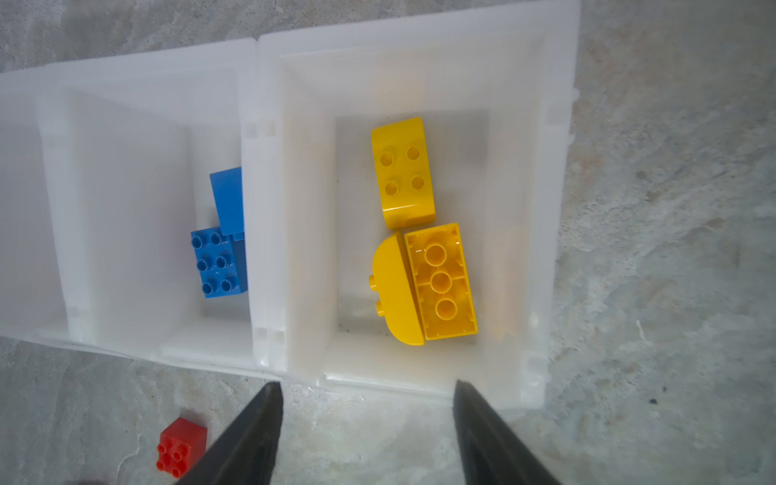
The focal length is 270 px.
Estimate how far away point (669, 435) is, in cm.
17.1
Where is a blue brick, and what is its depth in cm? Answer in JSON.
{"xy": [219, 253], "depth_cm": 19.7}
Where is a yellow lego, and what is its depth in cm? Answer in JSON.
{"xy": [400, 150], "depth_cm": 16.3}
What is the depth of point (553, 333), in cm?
17.8
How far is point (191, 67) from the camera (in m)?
0.12
